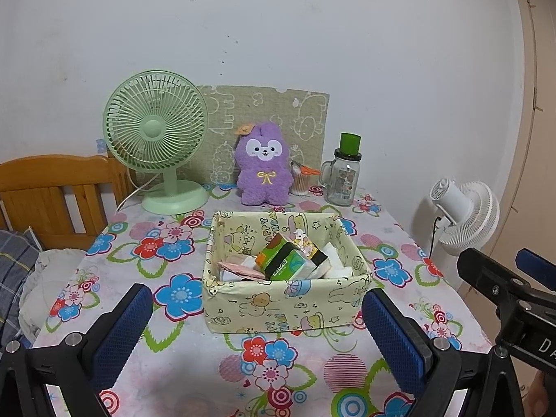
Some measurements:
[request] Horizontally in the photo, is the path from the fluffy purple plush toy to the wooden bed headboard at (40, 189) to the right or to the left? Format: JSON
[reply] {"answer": "left"}
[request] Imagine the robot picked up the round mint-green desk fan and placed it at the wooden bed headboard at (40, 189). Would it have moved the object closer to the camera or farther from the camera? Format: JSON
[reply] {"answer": "farther"}
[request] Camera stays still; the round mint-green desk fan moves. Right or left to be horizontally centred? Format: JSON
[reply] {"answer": "right"}
